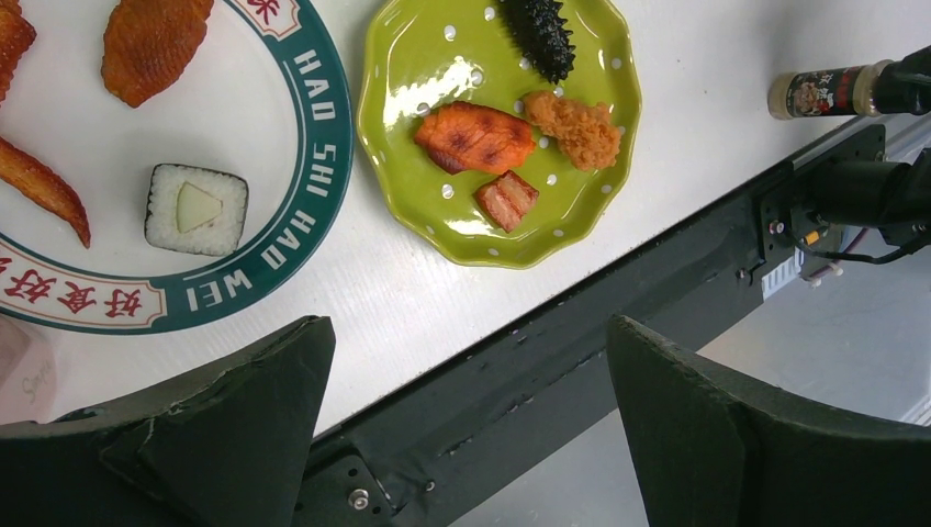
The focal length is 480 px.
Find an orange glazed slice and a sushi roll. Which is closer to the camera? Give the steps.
Orange glazed slice: at (474, 137), depth ≈ 27.8 cm
Sushi roll: at (197, 209), depth ≈ 22.5 cm
Compare the depths: 22.5 < 27.8
Closer to the camera: sushi roll
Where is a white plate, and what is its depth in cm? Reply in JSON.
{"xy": [320, 133], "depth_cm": 25.4}
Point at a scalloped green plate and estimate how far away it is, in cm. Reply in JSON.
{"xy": [387, 144], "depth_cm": 27.5}
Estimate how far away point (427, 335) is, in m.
0.329
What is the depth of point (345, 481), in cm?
32.6
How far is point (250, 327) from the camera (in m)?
0.276
